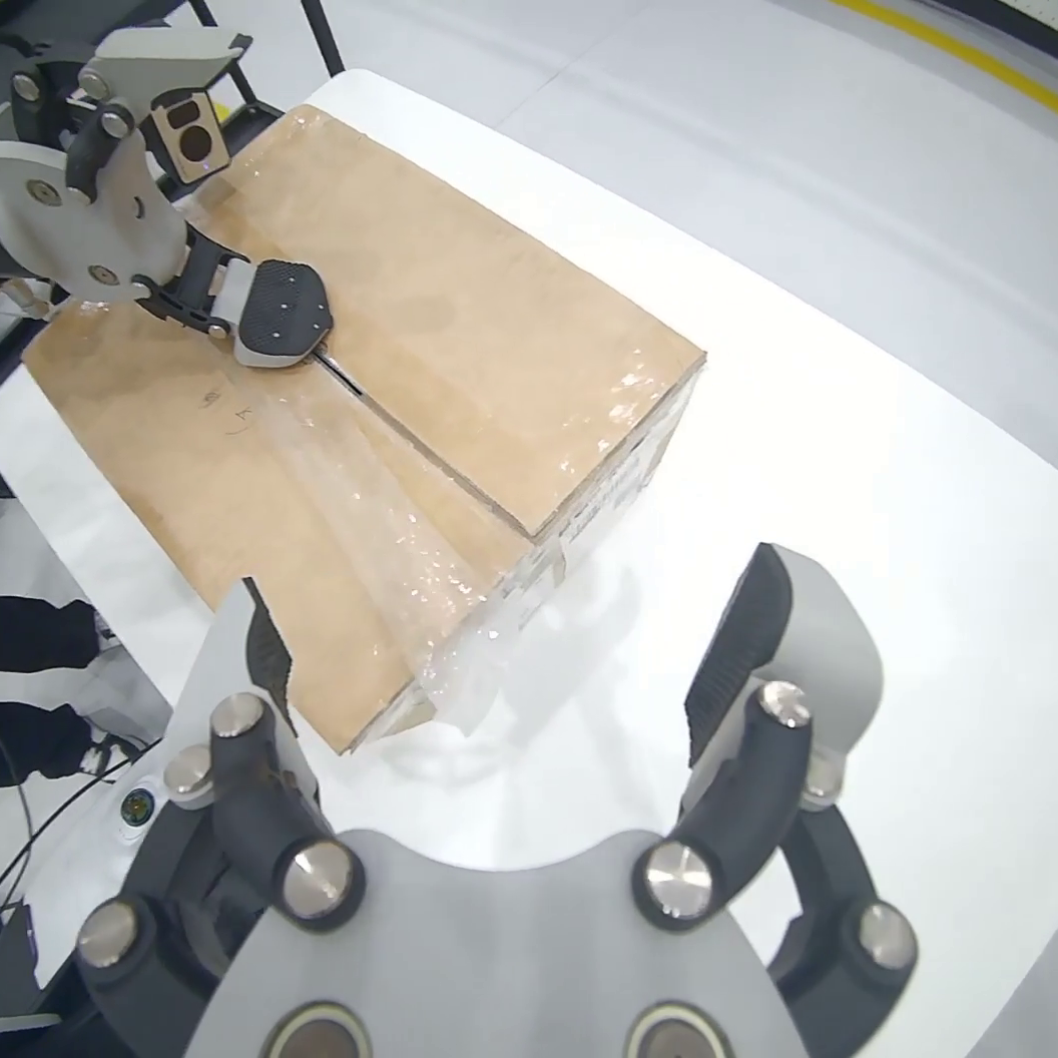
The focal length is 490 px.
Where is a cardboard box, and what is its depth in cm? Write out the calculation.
Location: (409, 497)
Edges: (190, 582), (556, 253)
Span in pixels = sqrt((556 - 190)**2 + (582 - 253)**2) = 492 px
True span ~ 23.6 cm
Depth = focal length * true span / span in pixels = 490 * 23.6 / 492 = 23.5 cm
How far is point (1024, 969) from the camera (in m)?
0.28
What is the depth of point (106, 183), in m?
0.17
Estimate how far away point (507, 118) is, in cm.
126.2
